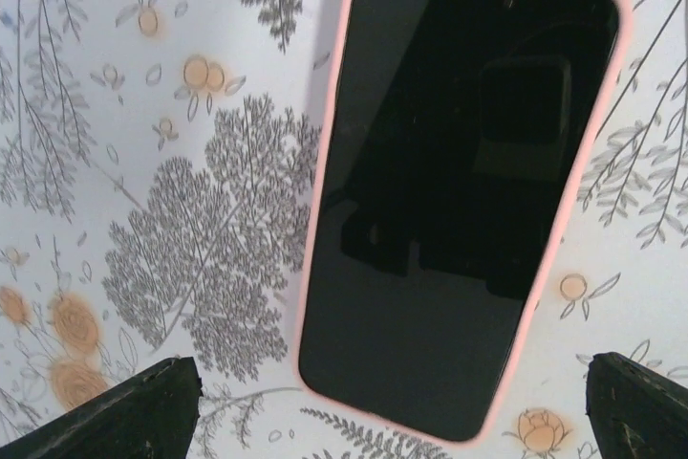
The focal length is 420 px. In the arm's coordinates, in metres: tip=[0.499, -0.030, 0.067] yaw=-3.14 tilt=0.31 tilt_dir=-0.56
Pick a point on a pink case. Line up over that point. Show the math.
Pink case: pixel (340, 54)
Spot straight below the gripper: (426, 297)
Error right in the image ≈ -0.026 m
Error up in the image ≈ 0.075 m
Image right, in the arm's axes = (cos(yaw), sin(yaw)) = (cos(-3.14), sin(-3.14)) = (-1.000, -0.002)
Image up, in the arm's axes = (-sin(yaw), cos(yaw)) = (0.002, -1.000)
Move = error right × image right + error up × image up = -0.026 × (-1.000, -0.002) + 0.075 × (0.002, -1.000) = (0.026, -0.075) m
Target = tip + move = (0.499, -0.030) + (0.026, -0.075) = (0.525, -0.105) m
Distance to move = √(0.026² + (-0.075)²) = 0.079 m
Lined up already (within 0.02 m)? 0.079 ≥ 0.02, so no
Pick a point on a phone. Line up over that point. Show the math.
Phone: pixel (472, 86)
Spot straight below the gripper: (426, 297)
Error right in the image ≈ 0.012 m
Error up in the image ≈ 0.065 m
Image right, in the arm's axes = (cos(yaw), sin(yaw)) = (cos(-3.14), sin(-3.14)) = (-1.000, -0.002)
Image up, in the arm's axes = (-sin(yaw), cos(yaw)) = (0.002, -1.000)
Move = error right × image right + error up × image up = 0.012 × (-1.000, -0.002) + 0.065 × (0.002, -1.000) = (-0.012, -0.065) m
Target = tip + move = (0.499, -0.030) + (-0.012, -0.065) = (0.487, -0.095) m
Distance to move = √((-0.012)² + (-0.065)²) = 0.066 m
Lined up already (within 0.02 m)? 0.066 ≥ 0.02, so no
